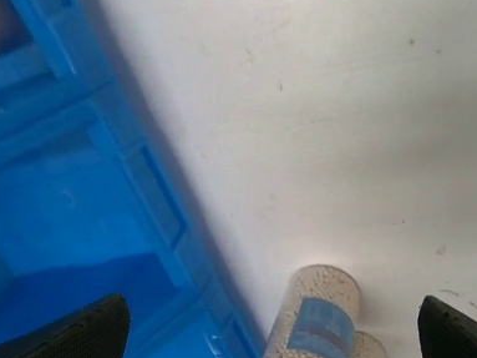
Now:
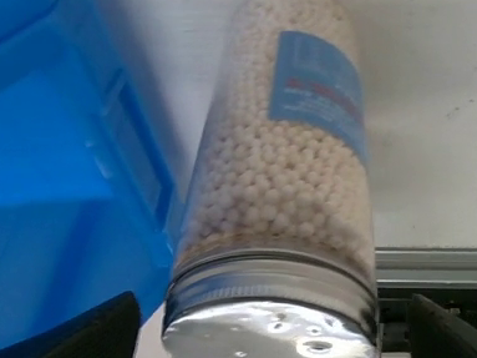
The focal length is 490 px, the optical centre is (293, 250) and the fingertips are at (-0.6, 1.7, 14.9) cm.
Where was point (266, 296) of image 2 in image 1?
out of view
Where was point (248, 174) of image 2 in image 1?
out of view
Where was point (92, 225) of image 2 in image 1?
out of view
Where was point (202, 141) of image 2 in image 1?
[263, 354]
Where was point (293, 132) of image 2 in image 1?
[296, 356]
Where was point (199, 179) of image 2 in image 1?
out of view
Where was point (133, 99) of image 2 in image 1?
[238, 325]
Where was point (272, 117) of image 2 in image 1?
[288, 348]
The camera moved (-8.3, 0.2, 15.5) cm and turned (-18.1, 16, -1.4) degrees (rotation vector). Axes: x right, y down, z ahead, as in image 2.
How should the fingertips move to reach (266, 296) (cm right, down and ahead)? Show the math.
In image 1: out of view, so can't triangulate
Estimated depth ≈ 11.2 cm
Right of the camera = (x - centre x) · depth / focal length = (266 - 293) · 11.2 / 490 = -0.6 cm
Down from the camera = (y - centre y) · depth / focal length = (296 - 250) · 11.2 / 490 = 1.1 cm
Offset = (right, down, depth) - fingertips = (-0.6, 1.1, 11.2) - (-0.6, 1.7, 14.9) = (0.0, -0.6, -3.7) cm
Between the fingers? no
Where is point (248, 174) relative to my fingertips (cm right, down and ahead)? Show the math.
In image 1: out of view, so can't triangulate
Estimated depth ≈ 13.3 cm
Right of the camera = (x - centre x) · depth / focal length = (248 - 293) · 13.3 / 490 = -1.2 cm
Down from the camera = (y - centre y) · depth / focal length = (174 - 250) · 13.3 / 490 = -2.1 cm
Offset = (right, down, depth) - fingertips = (-1.2, -2.1, 13.3) - (-0.6, 1.7, 14.9) = (-0.6, -3.8, -1.6) cm
Between the fingers? no
